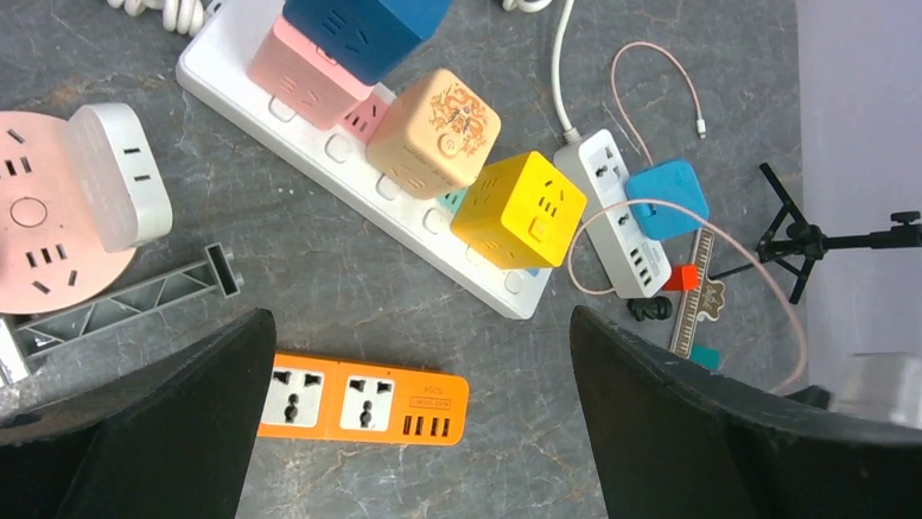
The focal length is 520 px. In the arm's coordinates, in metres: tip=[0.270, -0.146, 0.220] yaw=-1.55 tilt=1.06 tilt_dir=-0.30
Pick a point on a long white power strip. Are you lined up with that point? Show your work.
Long white power strip: at (392, 202)
Going straight down, the gripper lands at: (262, 313)
Gap right in the image ≈ 0.078 m
Gap up in the image ≈ 0.074 m
Image right, in the arm's axes = (cos(yaw), sin(yaw)) = (cos(-1.55), sin(-1.55)) = (0.021, -1.000)
Image up, in the arm's axes = (-sin(yaw), cos(yaw)) = (1.000, 0.021)
Move = gap right × image right + gap up × image up = 0.078 × (0.021, -1.000) + 0.074 × (1.000, 0.021) = (0.076, -0.076) m
Goal = tip + move = (0.270, -0.146) + (0.076, -0.076) = (0.346, -0.222) m
Distance to move = √(0.076² + (-0.076)²) = 0.107 m
Lined up (within 0.02 m)? 0.107 ≥ 0.02, so no
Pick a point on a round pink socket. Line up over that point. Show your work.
Round pink socket: at (30, 214)
Going straight down, the gripper lands at: (262, 313)
Gap right in the image ≈ -0.120 m
Gap up in the image ≈ 0.051 m
Image right, in the arm's axes = (cos(yaw), sin(yaw)) = (cos(-1.55), sin(-1.55)) = (0.021, -1.000)
Image up, in the arm's axes = (-sin(yaw), cos(yaw)) = (1.000, 0.021)
Move = gap right × image right + gap up × image up = -0.120 × (0.021, -1.000) + 0.051 × (1.000, 0.021) = (0.048, 0.121) m
Goal = tip + move = (0.270, -0.146) + (0.048, 0.121) = (0.318, -0.025) m
Distance to move = √(0.048² + 0.121²) = 0.130 m
Already lined up (within 0.02 m)? 0.130 ≥ 0.02, so no
